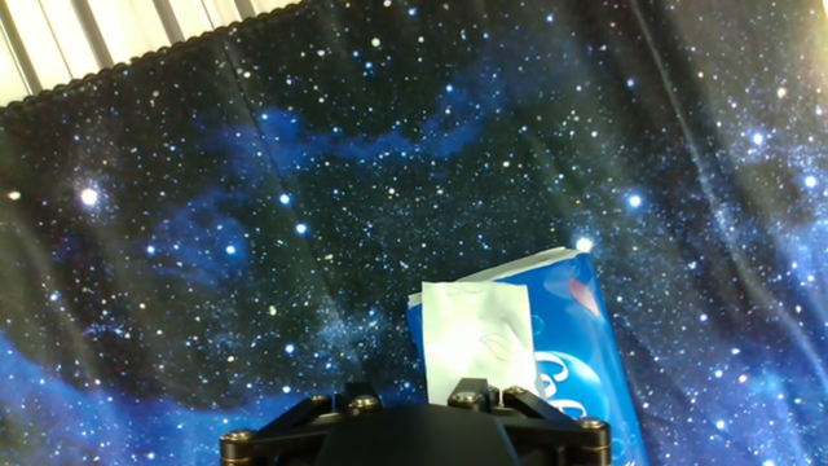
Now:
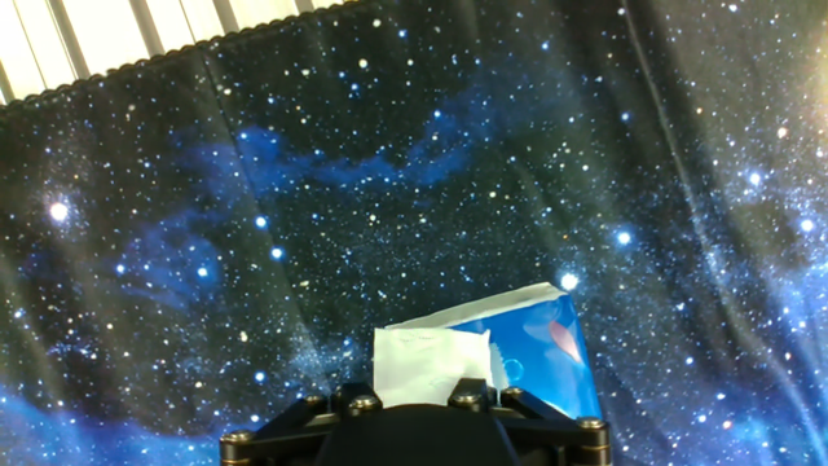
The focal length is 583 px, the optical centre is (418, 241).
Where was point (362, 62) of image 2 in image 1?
[375, 41]
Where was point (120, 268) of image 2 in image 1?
[151, 249]
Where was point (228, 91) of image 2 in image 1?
[247, 74]
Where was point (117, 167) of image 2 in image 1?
[143, 152]
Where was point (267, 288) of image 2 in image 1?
[293, 262]
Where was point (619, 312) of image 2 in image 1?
[633, 273]
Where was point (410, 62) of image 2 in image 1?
[421, 39]
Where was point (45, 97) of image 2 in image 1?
[73, 87]
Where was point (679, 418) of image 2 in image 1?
[697, 374]
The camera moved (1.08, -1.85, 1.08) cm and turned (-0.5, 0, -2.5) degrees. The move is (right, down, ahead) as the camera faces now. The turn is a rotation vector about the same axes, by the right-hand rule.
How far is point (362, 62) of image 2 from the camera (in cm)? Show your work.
In image 1: (375, 41)
Lens distortion: small
With the camera's turn undone = (375, 41) rotated by (0.5, 0, 2.5) degrees = (384, 34)
Disparity in y = 34 - 62 = -28 px
Pixels from centre = 34 - 241 = -207 px
Depth = (focal length * move down - pixels from centre * move ahead) / disparity = (583 * (-1.85) - (-207) * 1.08) / (-28) = (-1078.55 - (-223.56)) / (-28) = -854.99 / (-28) = 30.5 cm
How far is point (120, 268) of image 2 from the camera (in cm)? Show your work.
In image 1: (151, 249)
Lens distortion: small
With the camera's turn undone = (151, 249) rotated by (0.5, 0, 2.5) degrees = (151, 232)
Disparity in y = 232 - 268 = -36 px
Pixels from centre = 232 - 241 = -9 px
Depth = (focal length * move down - pixels from centre * move ahead) / disparity = (583 * (-1.85) - (-9) * 1.08) / (-36) = (-1078.55 - (-9.72)) / (-36) = -1068.83 / (-36) = 29.7 cm
